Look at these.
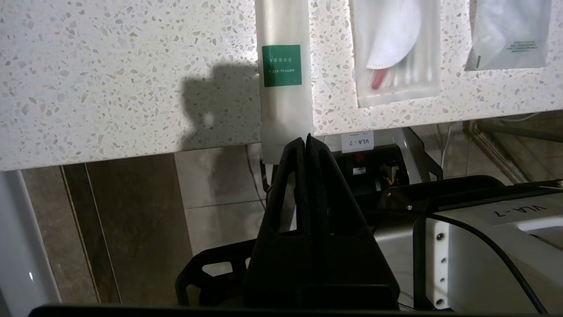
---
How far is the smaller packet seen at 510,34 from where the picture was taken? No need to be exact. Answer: 210 millimetres
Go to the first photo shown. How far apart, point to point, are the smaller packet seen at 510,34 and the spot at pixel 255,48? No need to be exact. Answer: 188 millimetres
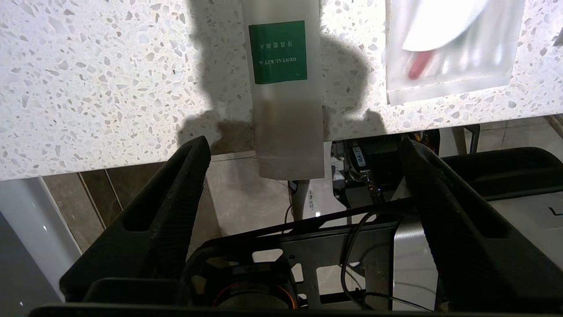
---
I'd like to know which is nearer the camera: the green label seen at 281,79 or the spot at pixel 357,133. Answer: the green label seen at 281,79
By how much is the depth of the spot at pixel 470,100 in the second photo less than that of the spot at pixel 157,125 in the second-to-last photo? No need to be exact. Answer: 51 millimetres
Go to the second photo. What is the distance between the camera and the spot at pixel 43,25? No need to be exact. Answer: 146 millimetres
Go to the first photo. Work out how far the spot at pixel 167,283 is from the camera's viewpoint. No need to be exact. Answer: 898 millimetres
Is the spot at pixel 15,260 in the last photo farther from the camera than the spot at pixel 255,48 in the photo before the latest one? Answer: yes
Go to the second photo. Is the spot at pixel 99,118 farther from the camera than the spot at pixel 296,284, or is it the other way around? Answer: the spot at pixel 296,284
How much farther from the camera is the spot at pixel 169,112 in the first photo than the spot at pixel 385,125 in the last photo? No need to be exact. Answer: 45 millimetres
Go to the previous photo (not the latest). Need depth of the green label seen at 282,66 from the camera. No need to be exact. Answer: 204 millimetres
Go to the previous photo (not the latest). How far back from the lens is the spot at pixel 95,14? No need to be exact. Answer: 197 millimetres
